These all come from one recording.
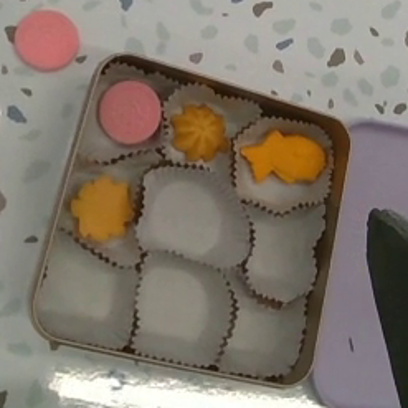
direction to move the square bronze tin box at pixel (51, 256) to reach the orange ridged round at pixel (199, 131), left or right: right
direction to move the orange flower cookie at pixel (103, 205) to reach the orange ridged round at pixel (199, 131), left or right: right
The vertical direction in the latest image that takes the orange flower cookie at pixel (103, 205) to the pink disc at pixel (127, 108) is up.
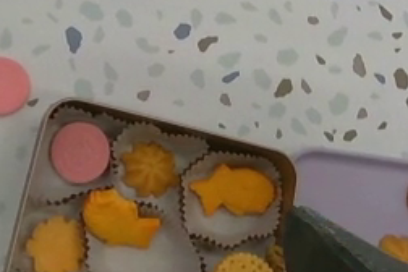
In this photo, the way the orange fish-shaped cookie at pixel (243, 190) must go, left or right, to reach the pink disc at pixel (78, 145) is left.
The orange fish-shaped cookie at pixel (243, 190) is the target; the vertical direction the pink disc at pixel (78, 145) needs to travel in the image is down.
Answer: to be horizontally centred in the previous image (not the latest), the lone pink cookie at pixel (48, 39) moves right.
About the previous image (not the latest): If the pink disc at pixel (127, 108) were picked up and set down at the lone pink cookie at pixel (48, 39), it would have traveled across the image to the left.
